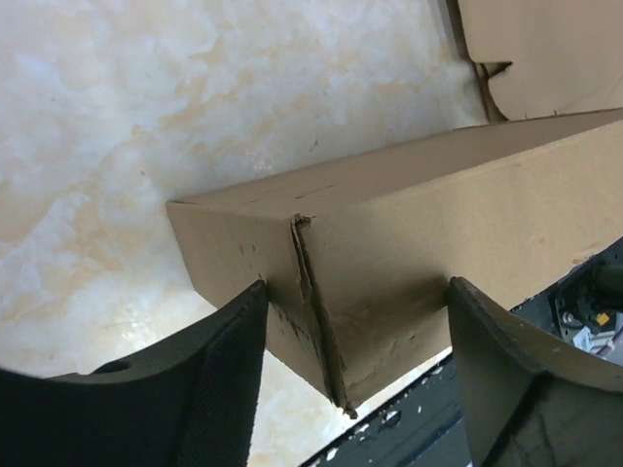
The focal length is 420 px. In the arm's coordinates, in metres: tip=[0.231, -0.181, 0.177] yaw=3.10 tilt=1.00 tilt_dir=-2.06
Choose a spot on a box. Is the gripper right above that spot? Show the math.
Box: pixel (488, 203)
Going straight down, the gripper lands at: (362, 288)
Error right in the picture ≈ 0.044 m
Error up in the picture ≈ 0.030 m
Picture right, in the arm's axes = (cos(yaw), sin(yaw)) = (cos(3.10), sin(3.10)) = (-0.999, 0.042)
Picture up, in the arm's axes = (-sin(yaw), cos(yaw)) = (-0.042, -0.999)
Move = error right × picture right + error up × picture up = 0.044 × (-0.999, 0.042) + 0.030 × (-0.042, -0.999) = (-0.045, -0.028) m
Goal = tip + move = (0.231, -0.181) + (-0.045, -0.028) = (0.186, -0.209) m
Distance to move = √((-0.045)² + (-0.028)²) = 0.053 m
Lined up (within 0.02 m)? 0.053 ≥ 0.02, so no
